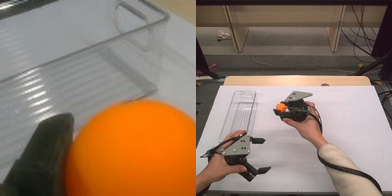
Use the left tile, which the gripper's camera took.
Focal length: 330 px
The distance between the camera and the ball @ (x=142, y=177) comes out to 7 centimetres.
From the lens, the point at (x=189, y=37) is about 36 centimetres away.
Looking through the camera, the point at (x=82, y=107) is about 26 centimetres away.
Of the two, the point at (x=76, y=31) and the point at (x=135, y=190), the farther is the point at (x=76, y=31).
The camera is separated from the point at (x=8, y=138) by 24 centimetres.
From the ball @ (x=142, y=177) to the point at (x=94, y=37) it is 29 centimetres.
The camera sees the point at (x=94, y=37) at a depth of 35 centimetres.
